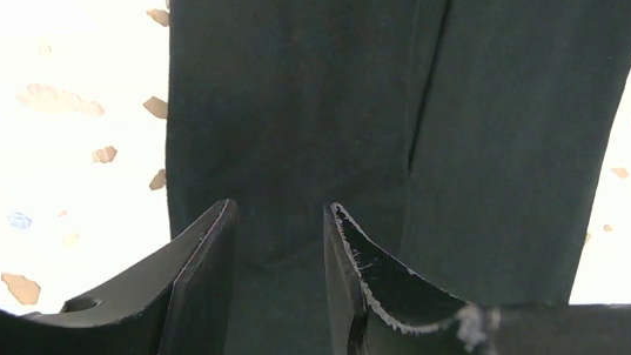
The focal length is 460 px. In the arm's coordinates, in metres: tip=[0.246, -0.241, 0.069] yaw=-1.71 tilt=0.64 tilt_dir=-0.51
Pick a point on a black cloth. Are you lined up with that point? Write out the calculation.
Black cloth: at (408, 25)
Spot straight below the gripper: (248, 157)
Gap right in the picture ≈ 0.075 m
Gap up in the picture ≈ 0.058 m
Picture right, in the arm's axes = (cos(yaw), sin(yaw)) = (cos(-1.71), sin(-1.71)) = (-0.139, -0.990)
Picture up, in the arm's axes = (-sin(yaw), cos(yaw)) = (0.990, -0.139)
Move = gap right · picture right + gap up · picture up = 0.075 · (-0.139, -0.990) + 0.058 · (0.990, -0.139) = (0.047, -0.082) m
Goal = tip + move = (0.246, -0.241) + (0.047, -0.082) = (0.293, -0.323) m
Distance to move = √(0.047² + (-0.082)²) = 0.095 m
Lined up (within 0.02 m)? 0.095 ≥ 0.02, so no
